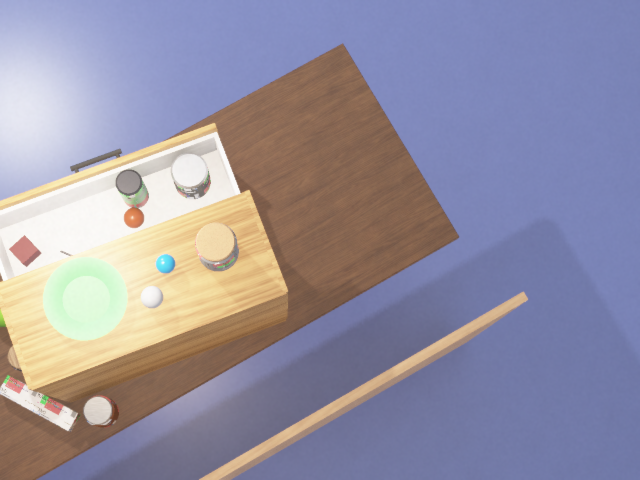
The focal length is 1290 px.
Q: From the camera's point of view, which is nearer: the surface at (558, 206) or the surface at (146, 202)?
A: the surface at (146, 202)
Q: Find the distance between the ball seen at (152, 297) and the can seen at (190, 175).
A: 0.27 m
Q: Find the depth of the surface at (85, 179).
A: 2.54 m
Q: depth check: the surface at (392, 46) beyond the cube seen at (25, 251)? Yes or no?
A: yes
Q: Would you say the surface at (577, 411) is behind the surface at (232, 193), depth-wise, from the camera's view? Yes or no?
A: yes
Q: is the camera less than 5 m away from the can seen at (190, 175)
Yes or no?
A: yes
